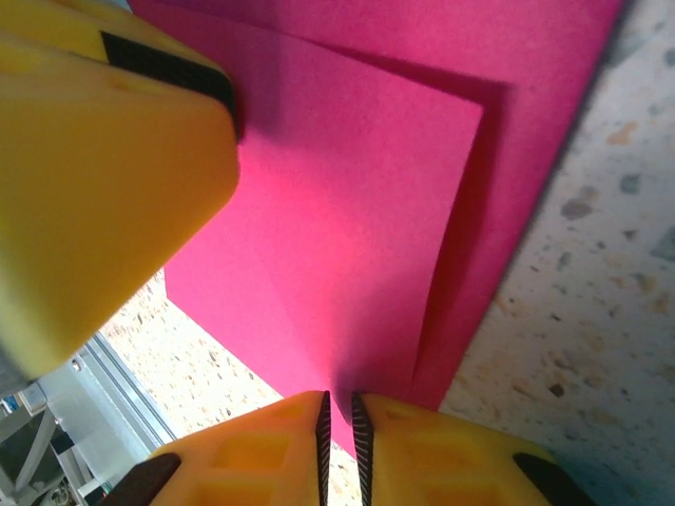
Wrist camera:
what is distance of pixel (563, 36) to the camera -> 42 millimetres
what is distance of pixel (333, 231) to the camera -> 74 millimetres
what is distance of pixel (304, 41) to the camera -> 63 millimetres
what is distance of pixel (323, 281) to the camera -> 82 millimetres
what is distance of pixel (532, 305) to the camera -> 57 millimetres
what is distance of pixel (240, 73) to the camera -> 74 millimetres
